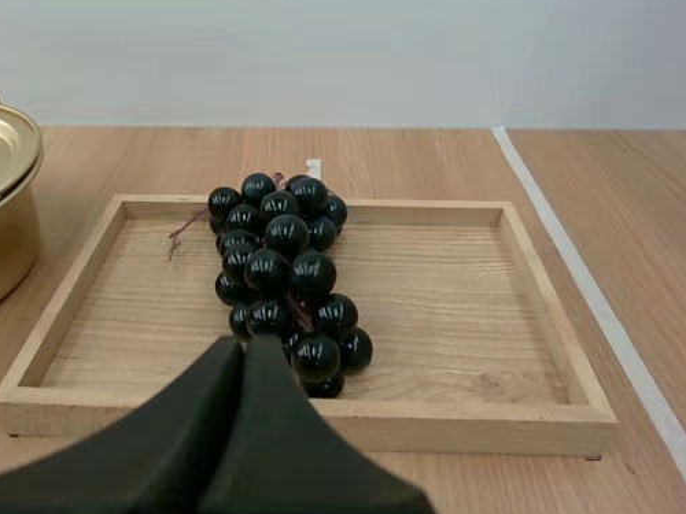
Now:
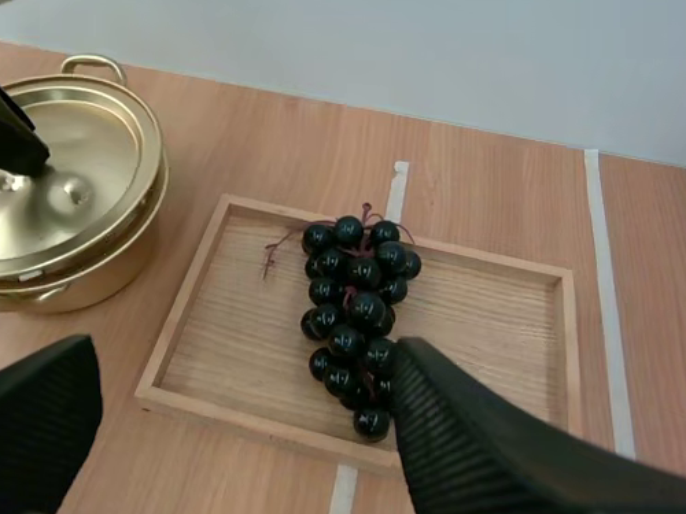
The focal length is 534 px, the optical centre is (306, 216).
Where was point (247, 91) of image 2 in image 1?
[143, 129]
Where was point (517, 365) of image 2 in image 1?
[482, 299]
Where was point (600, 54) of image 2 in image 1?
[476, 18]
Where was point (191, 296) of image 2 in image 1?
[76, 289]
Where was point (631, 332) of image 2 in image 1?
[593, 256]
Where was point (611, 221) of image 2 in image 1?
[536, 174]
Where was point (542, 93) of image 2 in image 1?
[435, 73]
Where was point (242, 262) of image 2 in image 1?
[142, 258]
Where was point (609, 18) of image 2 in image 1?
out of view
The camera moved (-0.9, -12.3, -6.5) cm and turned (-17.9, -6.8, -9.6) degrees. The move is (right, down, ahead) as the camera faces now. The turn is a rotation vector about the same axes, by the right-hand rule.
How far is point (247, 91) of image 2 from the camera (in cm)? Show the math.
In image 1: (143, 129)
Lens distortion: small
Corrected for the turn = (143, 129) rotated by (17.9, 6.8, 9.6) degrees = (229, -76)
Disparity in y = -76 − 91 = -167 px
Pixels from centre = -76 − 216 = -292 px
Depth = (focal length × move down − pixels from centre × move ahead) / disparity = (534 × (-12.3) − (-292) × (-6.5)) / (-167) = (-6568.2 − 1898) / (-167) = -8466.2 / (-167) = 50.7 cm
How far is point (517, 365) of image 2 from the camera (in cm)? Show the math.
In image 1: (482, 299)
Lens distortion: small
Corrected for the turn = (482, 299) rotated by (17.9, 6.8, 9.6) degrees = (551, 166)
Disparity in y = 166 − 365 = -199 px
Pixels from centre = 166 − 216 = -50 px
Depth = (focal length × move down − pixels from centre × move ahead) / disparity = (534 × (-12.3) − (-50) × (-6.5)) / (-199) = (-6568.2 − 325) / (-199) = -6893.2 / (-199) = 34.6 cm
